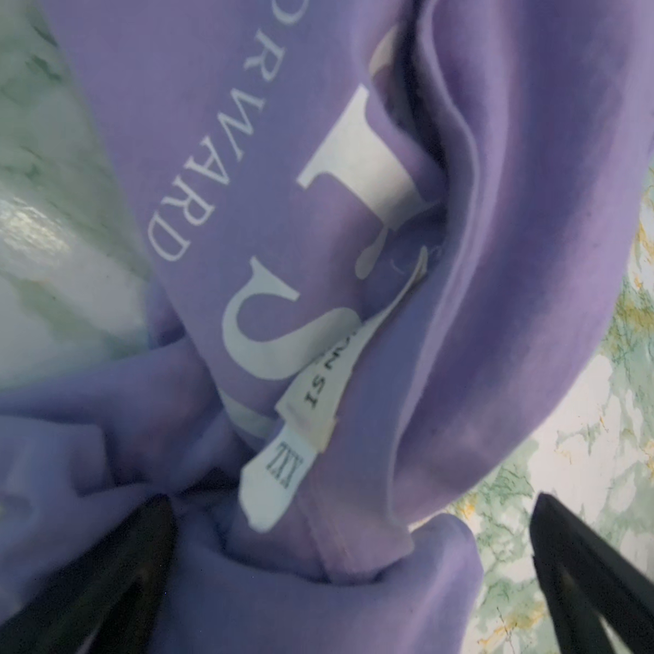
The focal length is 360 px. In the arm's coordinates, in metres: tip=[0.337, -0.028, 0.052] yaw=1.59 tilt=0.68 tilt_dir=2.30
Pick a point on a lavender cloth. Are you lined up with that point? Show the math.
Lavender cloth: at (289, 192)
Going straight down, the gripper lands at: (280, 451)
Gap right in the image ≈ -0.021 m (measured in the arm's xy plane; from this camera angle, the point appears right of the landing spot)
Gap up in the image ≈ 0.071 m
Image right, in the arm's axes = (cos(yaw), sin(yaw)) = (cos(1.59), sin(1.59)) = (-0.019, 1.000)
Image up, in the arm's axes = (-sin(yaw), cos(yaw)) = (-1.000, -0.019)
Move = gap right × image right + gap up × image up = -0.021 × (-0.019, 1.000) + 0.071 × (-1.000, -0.019) = (-0.071, -0.022) m
Target = tip + move = (0.337, -0.028) + (-0.071, -0.022) = (0.266, -0.050) m
Distance to move = √((-0.071)² + (-0.022)²) = 0.074 m
Lined up (within 0.02 m)? 0.074 ≥ 0.02, so no
